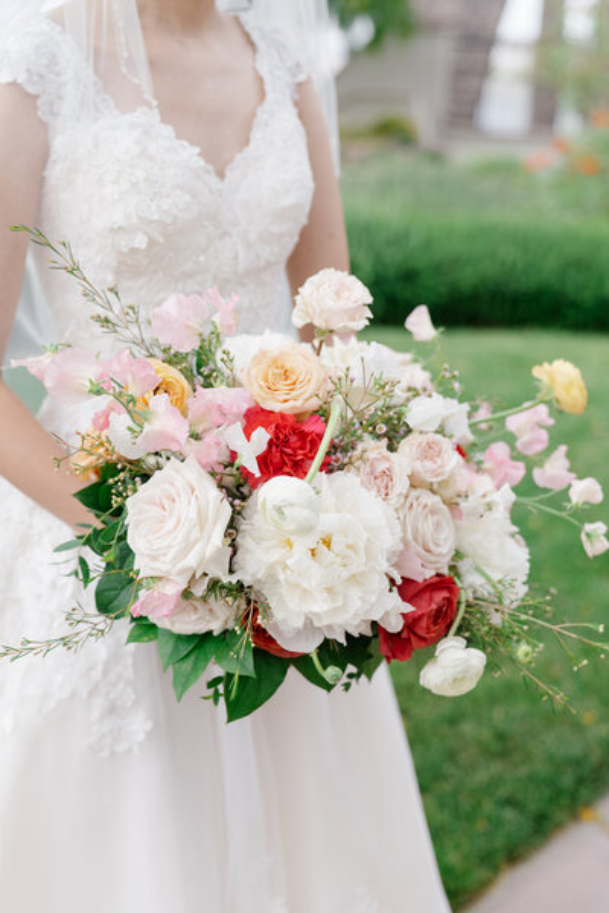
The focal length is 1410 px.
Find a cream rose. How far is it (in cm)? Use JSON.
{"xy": [178, 524], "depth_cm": 109.5}
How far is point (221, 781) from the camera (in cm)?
142.0
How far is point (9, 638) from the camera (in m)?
1.38
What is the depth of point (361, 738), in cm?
156.8
